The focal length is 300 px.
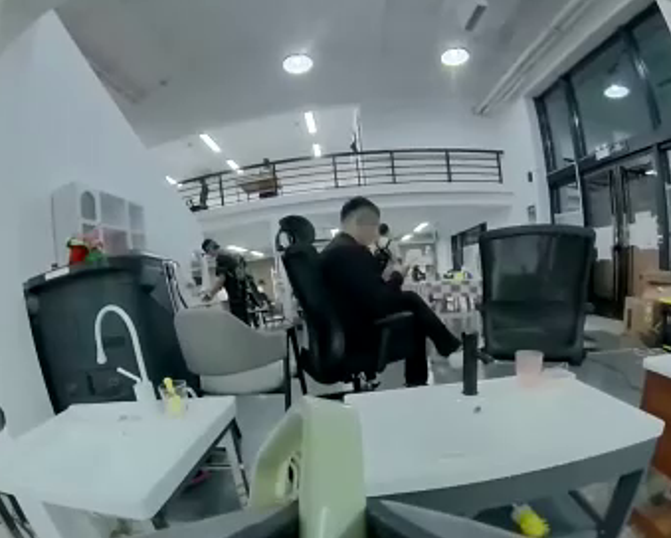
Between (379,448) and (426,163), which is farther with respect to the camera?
(426,163)

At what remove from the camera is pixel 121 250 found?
2548mm

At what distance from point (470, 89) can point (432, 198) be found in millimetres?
2620

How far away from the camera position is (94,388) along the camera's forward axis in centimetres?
95.2

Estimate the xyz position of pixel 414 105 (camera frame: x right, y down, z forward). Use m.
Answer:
(1.728, -3.745, 6.644)

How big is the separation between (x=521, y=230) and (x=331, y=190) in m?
5.594

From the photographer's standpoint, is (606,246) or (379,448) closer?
(379,448)

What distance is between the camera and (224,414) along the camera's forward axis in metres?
0.748

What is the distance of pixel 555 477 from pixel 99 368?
1481 mm

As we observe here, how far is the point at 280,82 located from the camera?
19.698 ft

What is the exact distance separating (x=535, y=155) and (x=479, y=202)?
1543mm

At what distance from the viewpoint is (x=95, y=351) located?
97.1 cm

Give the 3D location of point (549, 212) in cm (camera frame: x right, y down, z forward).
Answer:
(419.9, -133.4, 541.1)

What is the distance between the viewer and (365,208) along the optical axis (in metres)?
1.596

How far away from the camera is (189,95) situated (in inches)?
233.24

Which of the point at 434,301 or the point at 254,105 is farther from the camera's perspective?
the point at 254,105

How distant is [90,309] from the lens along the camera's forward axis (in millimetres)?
992

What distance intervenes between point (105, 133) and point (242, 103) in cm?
433.0

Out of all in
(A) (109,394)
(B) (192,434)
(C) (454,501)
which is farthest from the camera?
(A) (109,394)

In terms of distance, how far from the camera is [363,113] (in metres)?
6.712

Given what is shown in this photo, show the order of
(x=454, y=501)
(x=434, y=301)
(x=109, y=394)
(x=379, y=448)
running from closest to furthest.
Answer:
1. (x=454, y=501)
2. (x=379, y=448)
3. (x=109, y=394)
4. (x=434, y=301)

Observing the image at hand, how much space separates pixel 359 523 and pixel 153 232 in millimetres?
3826

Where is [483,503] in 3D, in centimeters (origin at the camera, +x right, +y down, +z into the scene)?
(27.5, 40.4, 39.2)
